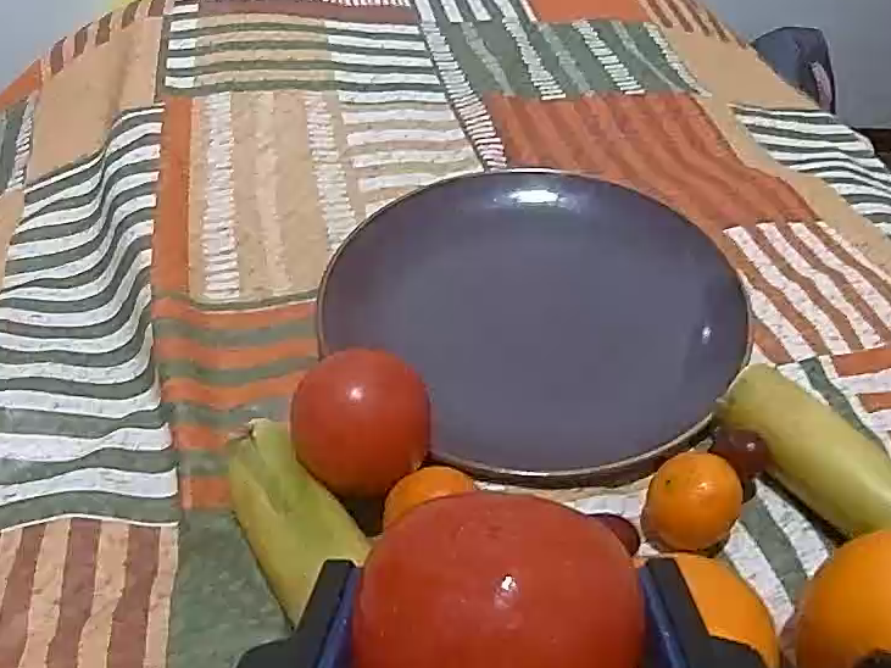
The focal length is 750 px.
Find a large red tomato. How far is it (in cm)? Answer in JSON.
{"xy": [495, 634], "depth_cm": 9.1}
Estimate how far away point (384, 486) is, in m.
0.248
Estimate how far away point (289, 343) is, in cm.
33.0
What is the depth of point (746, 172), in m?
0.468
